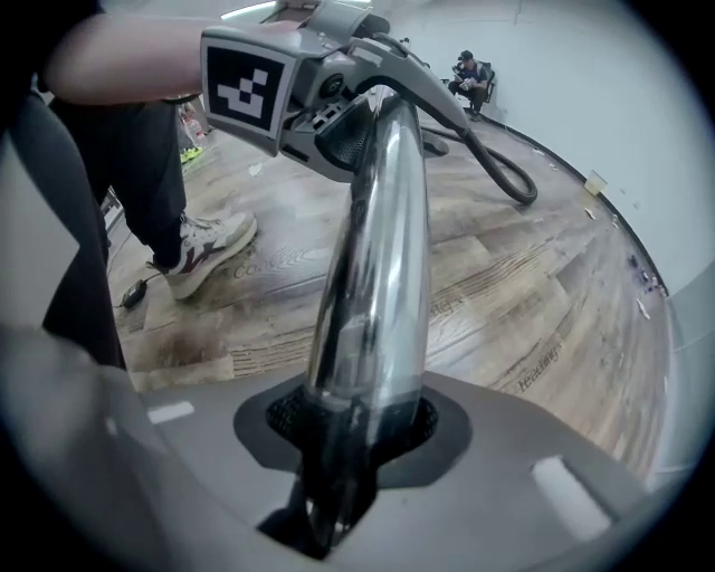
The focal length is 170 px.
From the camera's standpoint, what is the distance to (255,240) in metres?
0.385

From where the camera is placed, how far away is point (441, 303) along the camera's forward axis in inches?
11.33

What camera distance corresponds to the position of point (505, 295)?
28.8cm

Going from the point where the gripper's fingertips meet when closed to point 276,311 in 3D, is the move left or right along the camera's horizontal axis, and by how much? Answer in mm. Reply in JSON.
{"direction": "left", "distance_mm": 141}

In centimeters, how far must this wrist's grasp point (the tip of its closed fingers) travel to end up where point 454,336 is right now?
22.8

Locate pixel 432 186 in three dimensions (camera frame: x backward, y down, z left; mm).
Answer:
(-493, -316, -248)

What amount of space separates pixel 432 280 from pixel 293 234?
13.01 inches

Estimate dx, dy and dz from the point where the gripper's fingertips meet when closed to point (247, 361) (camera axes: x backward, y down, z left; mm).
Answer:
(-137, 82, 180)

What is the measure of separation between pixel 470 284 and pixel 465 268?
0.038m

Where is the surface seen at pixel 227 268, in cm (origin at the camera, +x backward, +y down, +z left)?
(-34.4, -3.1, 30.8)

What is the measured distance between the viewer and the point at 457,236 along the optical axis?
1.222 ft

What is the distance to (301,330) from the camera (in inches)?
10.69

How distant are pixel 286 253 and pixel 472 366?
0.418 m

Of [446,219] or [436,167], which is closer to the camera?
[446,219]

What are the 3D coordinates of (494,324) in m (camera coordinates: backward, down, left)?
(-0.260, 0.079, -0.252)

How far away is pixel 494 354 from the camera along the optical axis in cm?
23.3

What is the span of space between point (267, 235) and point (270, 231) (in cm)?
1.3

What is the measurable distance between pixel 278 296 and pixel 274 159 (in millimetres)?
774

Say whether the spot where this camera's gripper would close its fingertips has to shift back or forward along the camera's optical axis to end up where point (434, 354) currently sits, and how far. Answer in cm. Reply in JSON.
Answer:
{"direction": "forward", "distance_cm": 13.7}

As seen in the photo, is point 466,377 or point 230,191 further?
point 230,191

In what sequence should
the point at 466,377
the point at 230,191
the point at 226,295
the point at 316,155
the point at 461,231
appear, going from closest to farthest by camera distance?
the point at 316,155
the point at 466,377
the point at 226,295
the point at 461,231
the point at 230,191

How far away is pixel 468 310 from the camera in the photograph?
0.278m

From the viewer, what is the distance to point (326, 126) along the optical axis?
8.4 cm

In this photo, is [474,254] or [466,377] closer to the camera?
[466,377]

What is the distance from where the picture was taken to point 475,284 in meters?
0.304

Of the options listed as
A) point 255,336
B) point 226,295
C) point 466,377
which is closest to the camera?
point 466,377

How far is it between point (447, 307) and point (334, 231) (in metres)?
0.289
